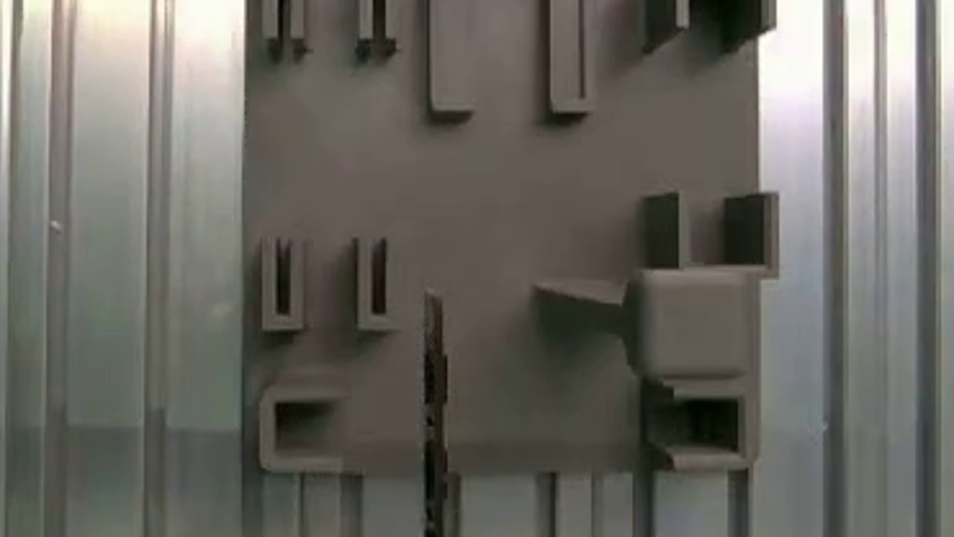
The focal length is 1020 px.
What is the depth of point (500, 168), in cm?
40.8
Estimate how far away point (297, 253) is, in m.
0.383
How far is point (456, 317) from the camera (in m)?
0.407
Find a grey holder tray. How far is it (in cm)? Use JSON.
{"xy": [505, 124], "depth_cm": 40.8}
